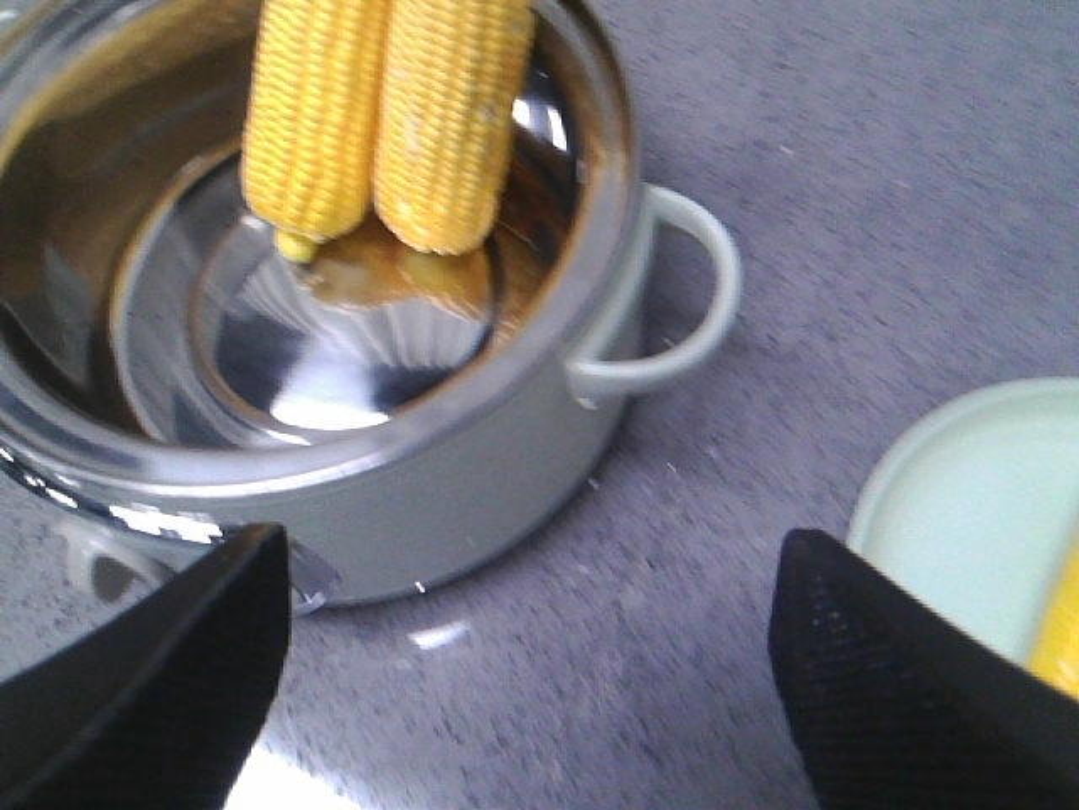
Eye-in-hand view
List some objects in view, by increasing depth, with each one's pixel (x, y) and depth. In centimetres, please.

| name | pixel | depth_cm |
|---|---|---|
| yellow corn cob | [456, 68] | 27.4 |
| yellow corn cob | [312, 115] | 29.6 |
| silver metal pot | [120, 120] | 32.0 |
| light green plate | [973, 512] | 33.4 |

